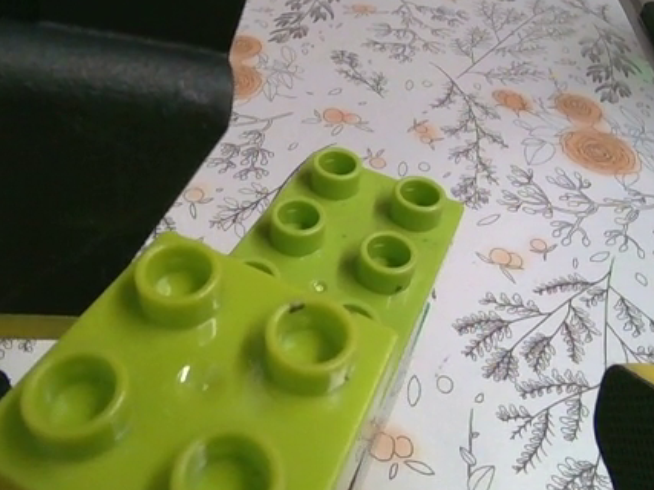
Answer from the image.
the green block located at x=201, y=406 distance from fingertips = 41mm
